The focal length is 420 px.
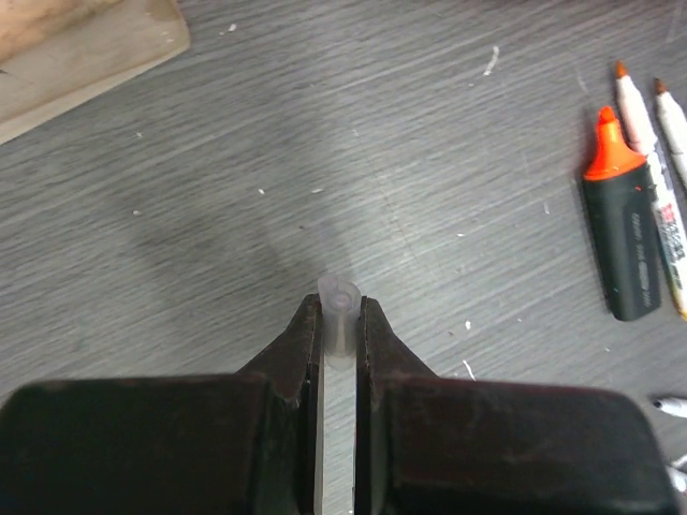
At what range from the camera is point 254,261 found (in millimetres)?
163

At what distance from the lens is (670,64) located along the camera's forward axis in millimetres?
187

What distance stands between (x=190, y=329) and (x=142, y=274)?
0.091 ft

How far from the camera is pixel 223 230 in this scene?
159mm

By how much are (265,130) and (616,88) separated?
0.154 m

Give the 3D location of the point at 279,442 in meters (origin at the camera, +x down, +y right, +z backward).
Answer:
(0.019, -0.007, -0.043)

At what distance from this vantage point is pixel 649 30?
0.595 feet

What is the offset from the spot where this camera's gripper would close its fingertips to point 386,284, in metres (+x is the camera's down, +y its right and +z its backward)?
(-0.006, 0.020, -0.028)

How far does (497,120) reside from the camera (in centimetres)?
17.4

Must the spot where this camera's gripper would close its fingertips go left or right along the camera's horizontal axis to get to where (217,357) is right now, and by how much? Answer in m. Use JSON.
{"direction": "left", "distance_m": 0.048}

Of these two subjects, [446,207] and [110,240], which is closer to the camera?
[110,240]

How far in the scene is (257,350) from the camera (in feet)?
0.559

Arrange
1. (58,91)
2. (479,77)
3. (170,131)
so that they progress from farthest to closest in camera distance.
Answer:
(479,77), (170,131), (58,91)

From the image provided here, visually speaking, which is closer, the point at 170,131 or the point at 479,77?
the point at 170,131

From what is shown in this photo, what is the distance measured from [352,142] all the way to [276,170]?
31 millimetres

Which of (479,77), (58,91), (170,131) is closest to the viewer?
(58,91)

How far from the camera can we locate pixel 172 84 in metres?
0.145

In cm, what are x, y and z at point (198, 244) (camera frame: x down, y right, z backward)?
(-0.6, -5.5, -15.8)

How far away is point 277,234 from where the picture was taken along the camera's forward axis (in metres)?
0.163

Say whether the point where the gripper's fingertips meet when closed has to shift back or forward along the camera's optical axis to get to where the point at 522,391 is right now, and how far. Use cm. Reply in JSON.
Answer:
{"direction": "back", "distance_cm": 11.5}

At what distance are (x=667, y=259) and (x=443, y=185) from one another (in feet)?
0.398

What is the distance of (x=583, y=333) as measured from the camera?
205 mm

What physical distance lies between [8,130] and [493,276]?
18.7 centimetres

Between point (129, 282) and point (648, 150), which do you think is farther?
point (648, 150)

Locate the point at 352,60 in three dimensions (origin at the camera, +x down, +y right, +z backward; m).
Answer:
(-0.074, 0.003, -0.157)

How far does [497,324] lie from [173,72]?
16.8cm

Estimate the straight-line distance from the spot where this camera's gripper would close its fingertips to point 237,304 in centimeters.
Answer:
4.3
